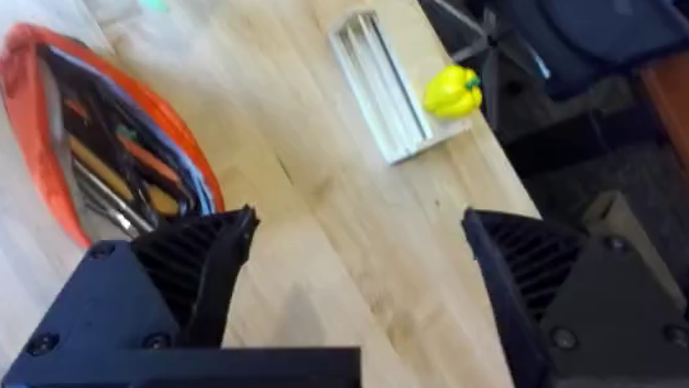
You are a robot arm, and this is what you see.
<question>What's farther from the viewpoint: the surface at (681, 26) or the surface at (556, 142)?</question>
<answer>The surface at (556, 142).</answer>
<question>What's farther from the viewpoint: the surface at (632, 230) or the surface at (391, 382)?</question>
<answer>The surface at (632, 230).</answer>
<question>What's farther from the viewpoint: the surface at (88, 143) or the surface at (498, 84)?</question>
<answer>The surface at (498, 84).</answer>
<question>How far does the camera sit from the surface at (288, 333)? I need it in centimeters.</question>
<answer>About 48.3 cm.</answer>
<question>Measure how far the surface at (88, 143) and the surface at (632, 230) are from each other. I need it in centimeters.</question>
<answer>About 241.4 cm.</answer>
